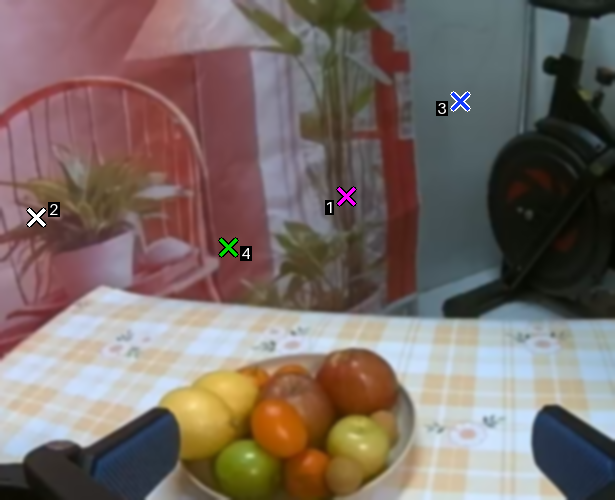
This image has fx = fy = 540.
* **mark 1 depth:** 108.5 cm.
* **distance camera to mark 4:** 96.1 cm.
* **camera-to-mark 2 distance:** 73.1 cm.
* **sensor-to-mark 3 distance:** 158.6 cm.
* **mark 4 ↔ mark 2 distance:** 35.0 cm.
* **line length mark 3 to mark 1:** 72.5 cm.
